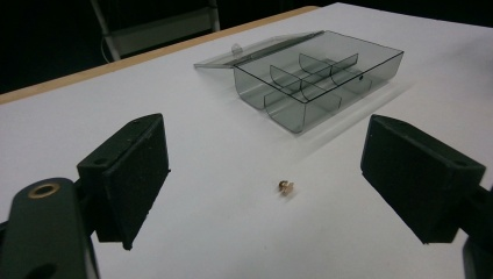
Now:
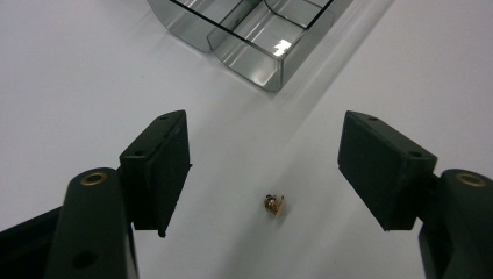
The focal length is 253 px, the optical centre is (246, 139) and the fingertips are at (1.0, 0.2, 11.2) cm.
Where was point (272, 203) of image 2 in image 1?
[284, 184]
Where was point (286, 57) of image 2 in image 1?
[309, 102]
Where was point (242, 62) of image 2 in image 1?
[282, 114]
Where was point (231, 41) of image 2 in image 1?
[282, 103]
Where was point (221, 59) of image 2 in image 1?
[268, 113]
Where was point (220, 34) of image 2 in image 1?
[276, 95]
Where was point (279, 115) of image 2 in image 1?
[298, 146]
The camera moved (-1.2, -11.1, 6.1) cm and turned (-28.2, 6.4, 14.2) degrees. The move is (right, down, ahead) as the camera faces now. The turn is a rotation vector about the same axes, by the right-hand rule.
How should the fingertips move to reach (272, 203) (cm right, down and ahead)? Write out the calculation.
Same point in image 1: (284, 184)
Lens distortion: small
With the camera's turn undone = (284, 184) rotated by (28.2, -6.4, -14.2) degrees = (250, 50)
Shift in y = 50 − 203 = -153 px
Pixels from centre = 50 − 139 = -89 px
Depth = (focal length × move down − pixels from centre × move ahead) / shift = (253 × (-11.1) − (-89) × 6.1) / (-153) = (-2808.3 − (-542.9)) / (-153) = -2265.4 / (-153) = 14.8 cm
Right of the camera = (x − centre x) × depth / focal length = (272 − 246) × 14.8 / 253 = 1.5 cm
Down from the camera = (y − centre y) × depth / focal length = (203 − 139) × 14.8 / 253 = 3.7 cm
Offset = (right, down, depth) − fingertips = (1.5, 3.7, 14.8) − (1.0, 0.2, 11.2) = (0.5, 3.5, 3.6) cm
If I closed now, would that point be between the fingertips? no
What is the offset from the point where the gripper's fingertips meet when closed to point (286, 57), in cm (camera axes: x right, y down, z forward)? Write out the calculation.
Same point in image 1: (309, 102)
Lens distortion: small
With the camera's turn undone = (309, 102) rotated by (28.2, -6.4, -14.2) degrees = (260, -60)
Shift in y = -60 − 57 = -117 px
Pixels from centre = -60 − 139 = -199 px
Depth = (focal length × move down − pixels from centre × move ahead) / shift = (253 × (-11.1) − (-199) × 6.1) / (-117) = (-2808.3 − (-1213.9)) / (-117) = -1594.4 / (-117) = 13.6 cm
Right of the camera = (x − centre x) × depth / focal length = (286 − 246) × 13.6 / 253 = 2.2 cm
Down from the camera = (y − centre y) × depth / focal length = (57 − 139) × 13.6 / 253 = -4.4 cm
Offset = (right, down, depth) − fingertips = (2.2, -4.4, 13.6) − (1.0, 0.2, 11.2) = (1.2, -4.6, 2.4) cm
If I closed now, would that point be between the fingertips? no
